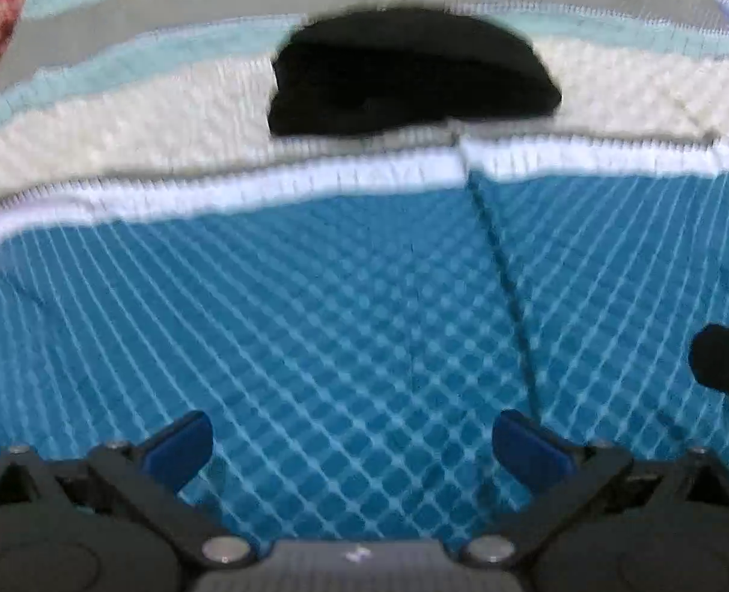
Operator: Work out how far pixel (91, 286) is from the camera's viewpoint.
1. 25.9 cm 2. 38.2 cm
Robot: 1.
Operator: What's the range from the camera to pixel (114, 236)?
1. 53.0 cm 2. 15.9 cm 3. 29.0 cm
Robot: 3.
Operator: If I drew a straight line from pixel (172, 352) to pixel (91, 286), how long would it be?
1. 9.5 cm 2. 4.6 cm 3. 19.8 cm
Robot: 1.
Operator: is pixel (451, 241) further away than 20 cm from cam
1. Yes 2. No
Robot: 1.
